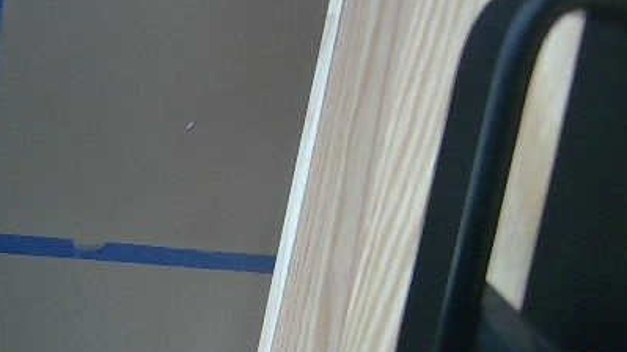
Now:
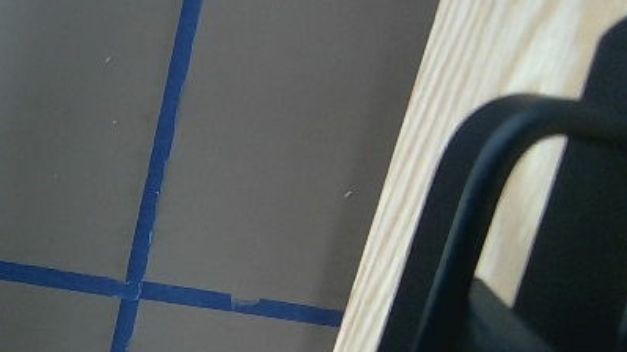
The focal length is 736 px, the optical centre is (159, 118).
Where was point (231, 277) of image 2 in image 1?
[71, 222]
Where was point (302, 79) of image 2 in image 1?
[129, 6]
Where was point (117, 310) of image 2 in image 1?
out of view
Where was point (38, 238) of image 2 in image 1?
out of view
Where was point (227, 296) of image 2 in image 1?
[68, 242]
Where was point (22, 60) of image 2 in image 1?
out of view
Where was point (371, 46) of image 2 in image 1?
out of view
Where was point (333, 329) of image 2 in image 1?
[187, 272]
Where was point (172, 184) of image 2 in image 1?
out of view
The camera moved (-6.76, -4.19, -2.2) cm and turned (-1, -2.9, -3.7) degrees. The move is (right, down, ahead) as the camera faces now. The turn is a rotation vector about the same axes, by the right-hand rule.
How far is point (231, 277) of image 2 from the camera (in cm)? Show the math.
Same point in image 1: (71, 222)
Lens distortion: small
Corrected for the turn = (71, 222) rotated by (1, 2.9, 3.7) degrees = (103, 204)
Disparity in x = 103 - 231 = -128 px
Pixels from centre = 103 - 159 = -56 px
Depth = (focal length * move right - pixels from centre * move ahead) / disparity = (736 * (-6.76) - (-56) * (-2.2)) / (-128) = (-4975.36 - 123.2) / (-128) = -5098.56 / (-128) = 39.8 cm
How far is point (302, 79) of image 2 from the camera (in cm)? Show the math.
Same point in image 1: (129, 6)
Lens distortion: small
Corrected for the turn = (129, 6) rotated by (1, 2.9, 3.7) degrees = (174, -8)
Disparity in x = 174 - 302 = -128 px
Pixels from centre = 174 - 159 = 15 px
Depth = (focal length * move right - pixels from centre * move ahead) / disparity = (736 * (-6.76) - 15 * (-2.2)) / (-128) = (-4975.36 - (-33)) / (-128) = -4942.36 / (-128) = 38.6 cm
